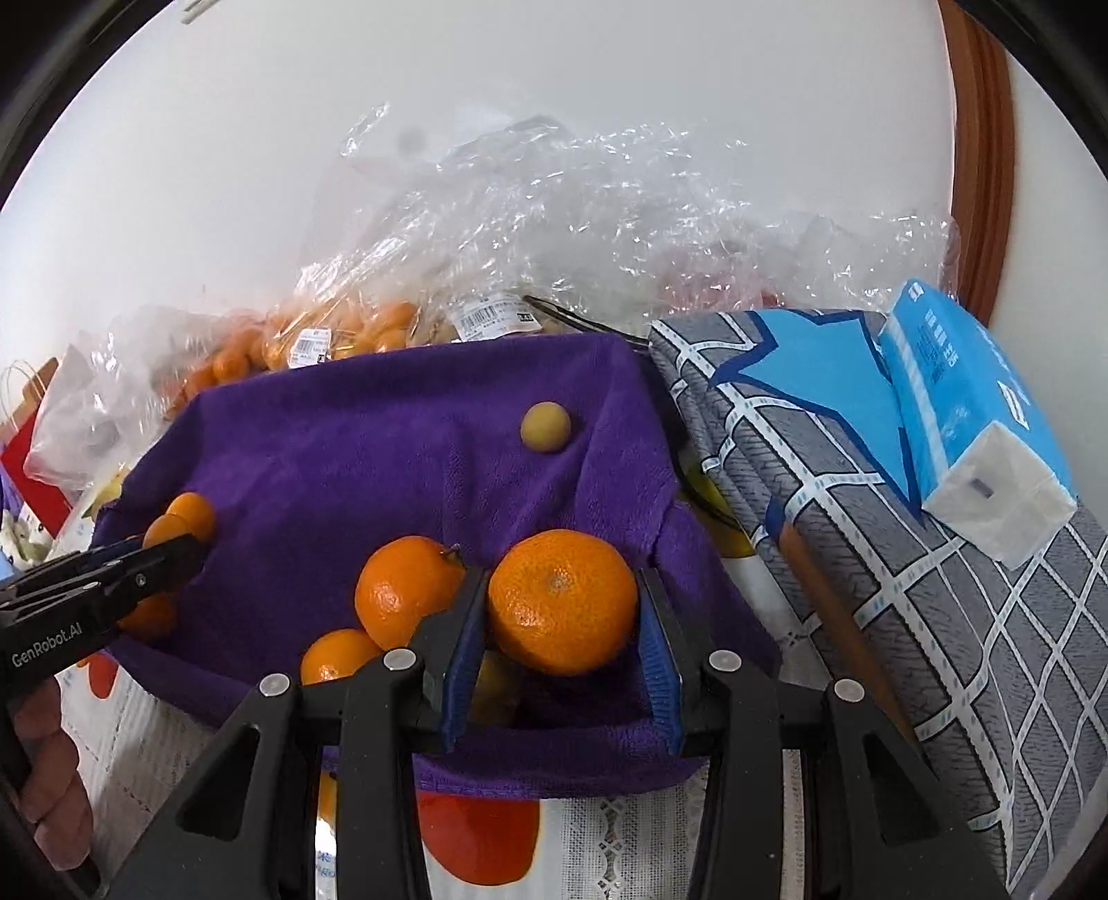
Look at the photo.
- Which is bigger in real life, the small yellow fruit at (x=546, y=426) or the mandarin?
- The mandarin.
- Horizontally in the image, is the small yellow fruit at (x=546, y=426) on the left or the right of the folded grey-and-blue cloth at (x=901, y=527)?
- Left.
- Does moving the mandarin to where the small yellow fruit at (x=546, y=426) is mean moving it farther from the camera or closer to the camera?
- Farther.
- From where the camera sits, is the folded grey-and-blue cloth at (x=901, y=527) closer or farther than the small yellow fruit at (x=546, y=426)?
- Closer.
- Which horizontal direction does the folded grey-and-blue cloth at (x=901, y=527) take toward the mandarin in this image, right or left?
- Left.
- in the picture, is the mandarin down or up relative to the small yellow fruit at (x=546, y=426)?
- Down.
